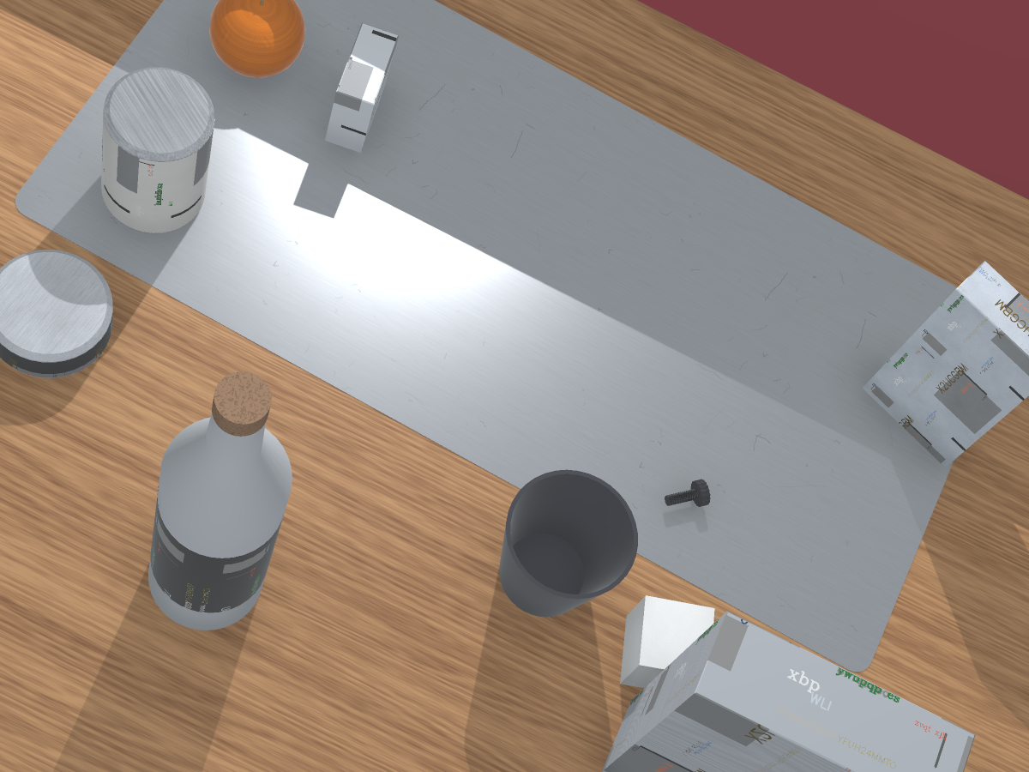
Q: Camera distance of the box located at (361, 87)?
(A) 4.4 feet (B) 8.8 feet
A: A
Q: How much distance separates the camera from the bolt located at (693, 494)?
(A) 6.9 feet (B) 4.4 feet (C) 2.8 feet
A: B
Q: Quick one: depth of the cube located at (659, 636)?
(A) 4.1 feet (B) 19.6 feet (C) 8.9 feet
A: A
